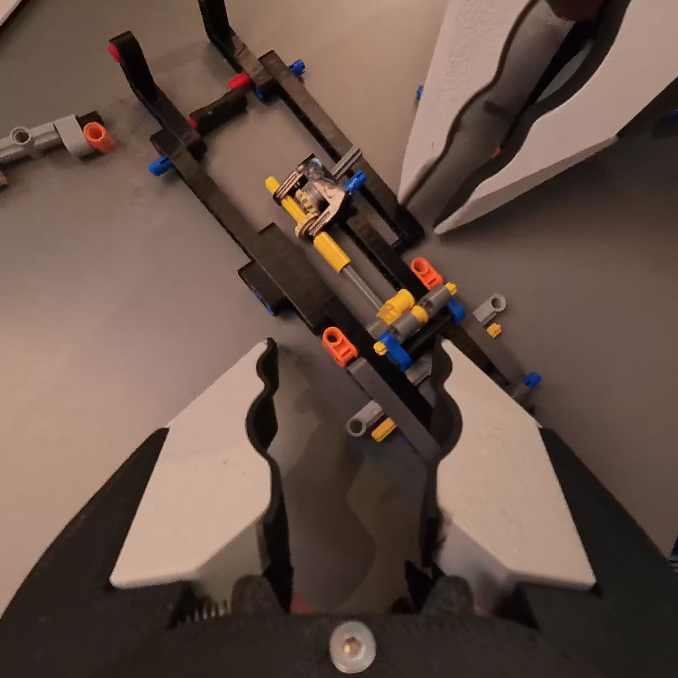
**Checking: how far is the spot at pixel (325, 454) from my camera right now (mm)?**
Approx. 149 mm.

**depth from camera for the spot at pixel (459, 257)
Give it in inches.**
Approx. 6.8 in.

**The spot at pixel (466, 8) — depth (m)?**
Approx. 0.118 m.

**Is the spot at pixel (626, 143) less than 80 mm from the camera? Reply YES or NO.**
NO.

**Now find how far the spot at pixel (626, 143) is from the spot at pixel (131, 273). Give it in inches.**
Approx. 9.3 in.

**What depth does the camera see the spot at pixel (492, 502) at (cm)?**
Approx. 6.8 cm.

